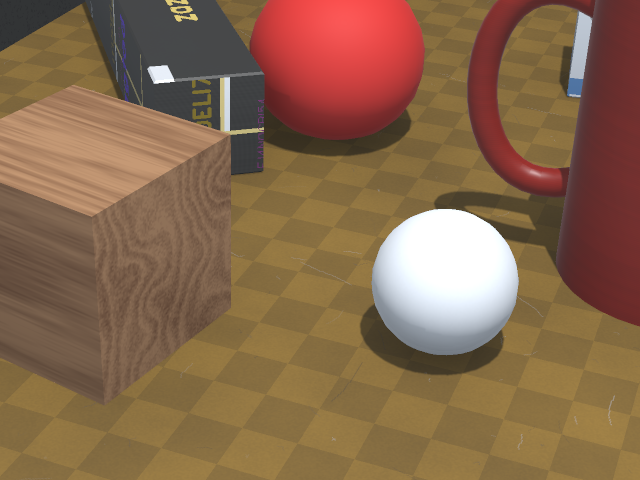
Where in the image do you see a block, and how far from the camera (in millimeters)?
(109,238), 321 millimeters

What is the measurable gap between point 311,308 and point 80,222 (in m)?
0.097

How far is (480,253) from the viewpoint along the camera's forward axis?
0.345 m

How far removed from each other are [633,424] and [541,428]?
0.086ft

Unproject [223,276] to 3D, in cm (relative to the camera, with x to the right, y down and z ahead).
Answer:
(-2.9, 1.1, 37.6)

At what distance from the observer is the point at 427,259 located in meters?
0.344

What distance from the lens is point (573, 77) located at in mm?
532

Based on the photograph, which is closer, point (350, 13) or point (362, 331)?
point (362, 331)

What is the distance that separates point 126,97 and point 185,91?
0.078 meters

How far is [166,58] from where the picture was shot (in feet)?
1.488

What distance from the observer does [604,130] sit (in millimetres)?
369

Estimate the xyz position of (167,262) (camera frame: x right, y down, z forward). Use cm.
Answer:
(-4.3, 0.6, 34.7)

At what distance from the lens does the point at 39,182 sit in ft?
1.070

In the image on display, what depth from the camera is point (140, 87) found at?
46.8 centimetres

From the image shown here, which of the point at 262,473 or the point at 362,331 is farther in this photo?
the point at 362,331

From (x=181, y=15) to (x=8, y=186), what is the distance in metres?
0.186

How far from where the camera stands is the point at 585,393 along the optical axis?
0.354 metres

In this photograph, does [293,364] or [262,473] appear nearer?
[262,473]
